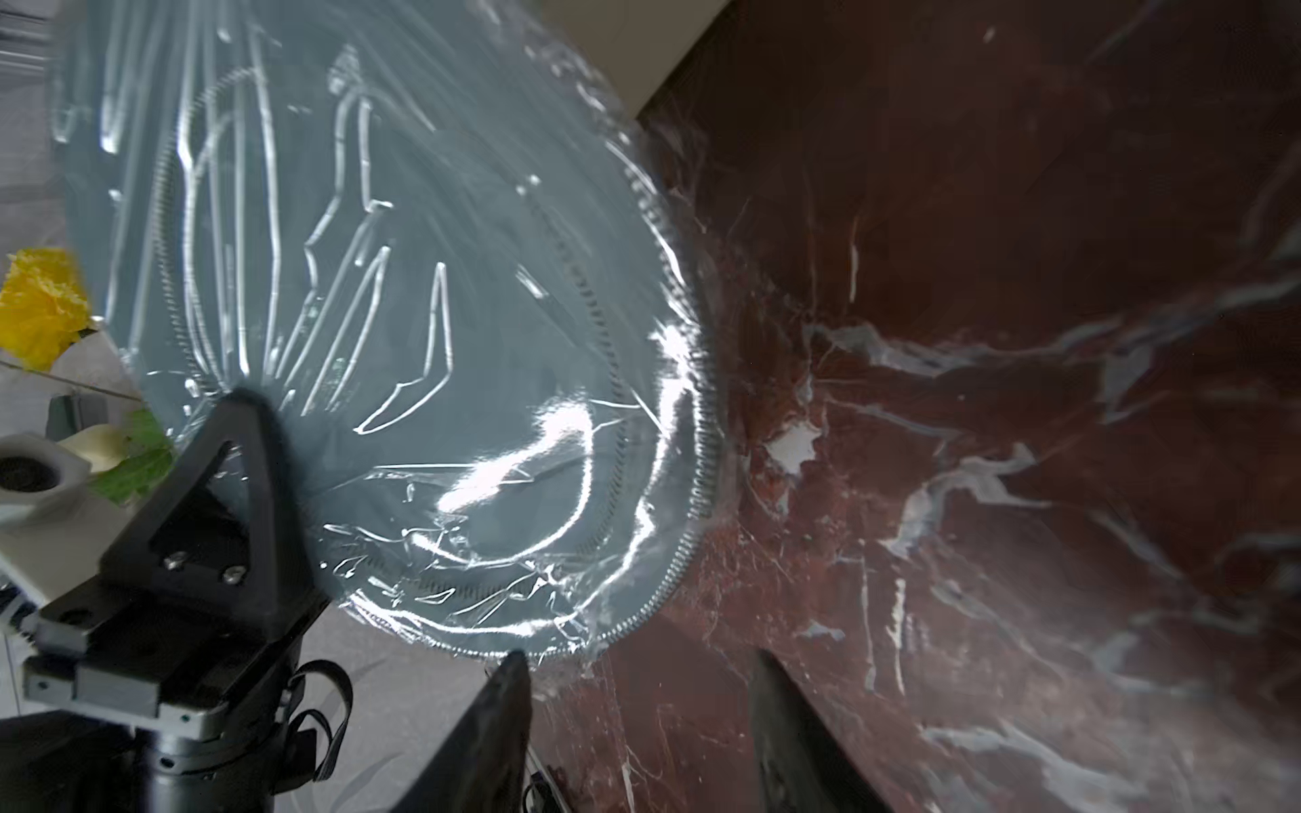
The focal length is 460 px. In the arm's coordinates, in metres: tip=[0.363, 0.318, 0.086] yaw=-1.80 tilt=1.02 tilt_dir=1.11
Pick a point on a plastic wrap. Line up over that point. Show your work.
Plastic wrap: pixel (373, 230)
Spot straight below the gripper: (855, 558)
Offset right in the image ≈ -0.077 m
Offset up in the image ≈ 0.085 m
Image right, in the arm's axes = (cos(yaw), sin(yaw)) = (cos(-1.80), sin(-1.80)) = (-0.227, -0.974)
Image up, in the arm's axes = (-sin(yaw), cos(yaw)) = (0.974, -0.227)
Move = offset right · image right + offset up · image up = -0.077 · (-0.227, -0.974) + 0.085 · (0.974, -0.227) = (0.100, 0.056) m
Goal = tip + move = (0.363, 0.318) + (0.100, 0.056) = (0.463, 0.374) m
Length of the move = √(0.100² + 0.056²) = 0.115 m
Lined up before moving (within 0.02 m)? 0.115 ≥ 0.02, so no
